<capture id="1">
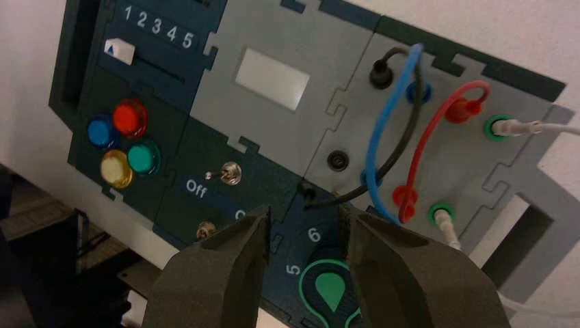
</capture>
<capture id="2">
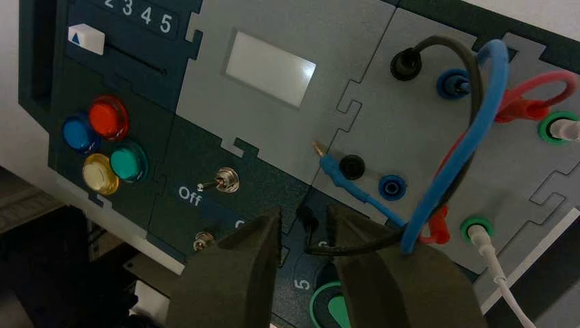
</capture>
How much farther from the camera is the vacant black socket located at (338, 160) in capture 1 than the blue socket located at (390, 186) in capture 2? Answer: 1.3 inches.
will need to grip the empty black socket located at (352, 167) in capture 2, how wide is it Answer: 0.6 inches.
